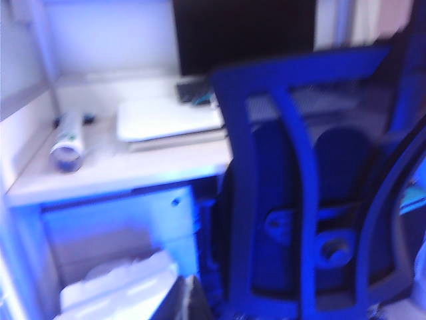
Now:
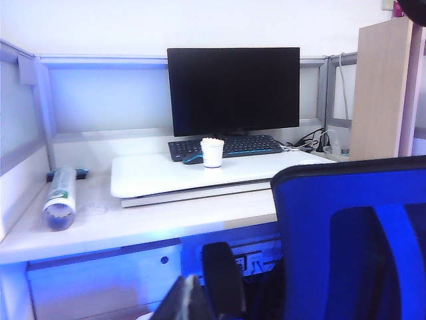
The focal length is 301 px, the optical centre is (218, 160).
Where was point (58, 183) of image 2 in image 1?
[64, 128]
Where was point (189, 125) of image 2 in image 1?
[196, 65]
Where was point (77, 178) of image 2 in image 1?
[83, 123]
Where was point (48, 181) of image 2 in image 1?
[54, 127]
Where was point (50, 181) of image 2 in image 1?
[56, 127]
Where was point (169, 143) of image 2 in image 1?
[176, 86]
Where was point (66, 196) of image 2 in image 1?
[72, 140]
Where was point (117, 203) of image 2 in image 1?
[125, 147]
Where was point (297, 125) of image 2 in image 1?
hidden
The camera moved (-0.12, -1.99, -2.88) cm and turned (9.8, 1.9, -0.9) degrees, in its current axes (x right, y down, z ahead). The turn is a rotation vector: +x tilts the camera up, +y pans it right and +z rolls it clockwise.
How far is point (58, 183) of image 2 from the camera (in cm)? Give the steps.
In image 1: (64, 128)
Lens distortion: small
Corrected for the turn = (64, 128) rotated by (-9.8, -1.9, 0.9) degrees = (52, 177)
Shift in x = 52 - 58 = -6 px, too small to triangulate
Estimated depth ≈ 86.5 cm
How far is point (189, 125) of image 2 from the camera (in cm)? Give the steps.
In image 1: (196, 65)
Lens distortion: small
Corrected for the turn = (196, 65) rotated by (-9.8, -1.9, 0.9) degrees = (188, 119)
Shift in y = 119 - 125 = -6 px, too small to triangulate
Estimated depth ≈ 113.4 cm
